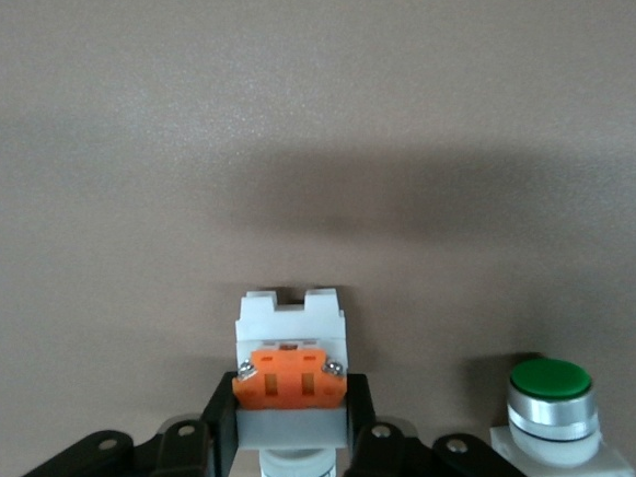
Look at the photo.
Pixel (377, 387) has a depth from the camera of 6.5 inches.
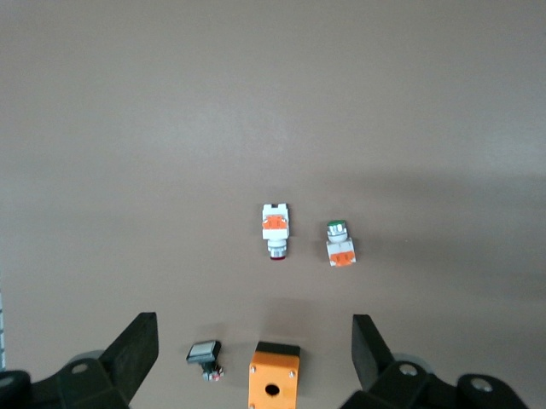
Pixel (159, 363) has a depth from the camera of 22.8 inches.
